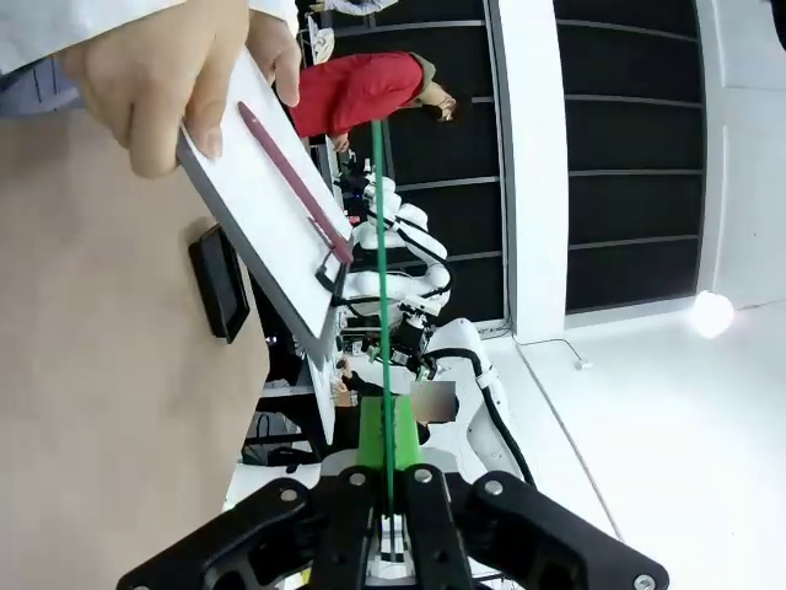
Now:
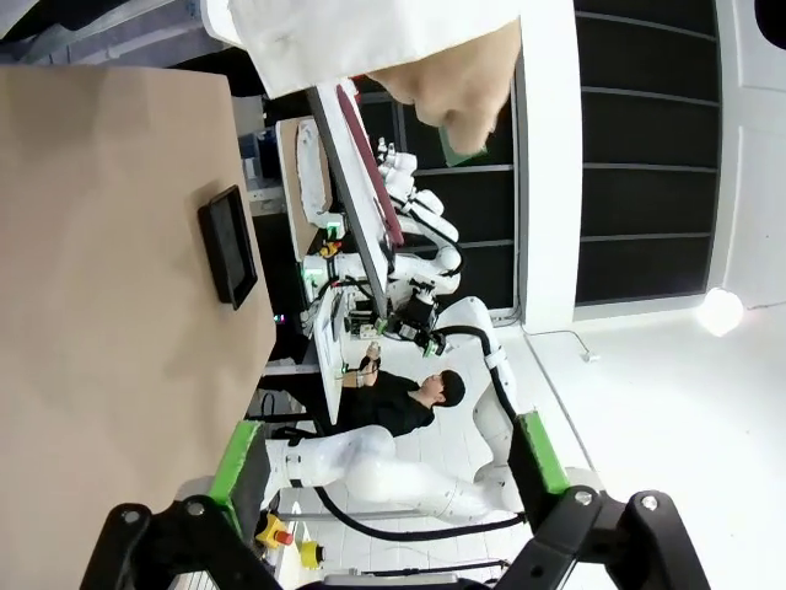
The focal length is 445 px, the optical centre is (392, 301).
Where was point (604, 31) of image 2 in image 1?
[587, 38]
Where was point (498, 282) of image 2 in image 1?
[488, 293]
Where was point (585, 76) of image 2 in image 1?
[568, 84]
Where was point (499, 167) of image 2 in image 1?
[485, 179]
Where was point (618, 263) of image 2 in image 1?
[607, 269]
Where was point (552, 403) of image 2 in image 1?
[546, 413]
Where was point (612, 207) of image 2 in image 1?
[599, 213]
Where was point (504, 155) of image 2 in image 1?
[489, 166]
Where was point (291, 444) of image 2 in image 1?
[289, 471]
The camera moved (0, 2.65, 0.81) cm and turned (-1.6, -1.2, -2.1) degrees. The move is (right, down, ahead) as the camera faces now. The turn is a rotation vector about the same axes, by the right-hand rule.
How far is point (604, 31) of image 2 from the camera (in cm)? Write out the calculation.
In image 1: (587, 38)
Lens distortion: too large to triangulate
Depth ≈ 376.7 cm
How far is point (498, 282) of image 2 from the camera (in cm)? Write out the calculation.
In image 1: (488, 293)
Lens distortion: small
Without the rotation = (488, 293) rotated by (1.6, 1.2, 2.1) degrees = (498, 284)
Parallax in y = 284 − 282 = 2 px, too small to triangulate
Depth ≈ 534.4 cm
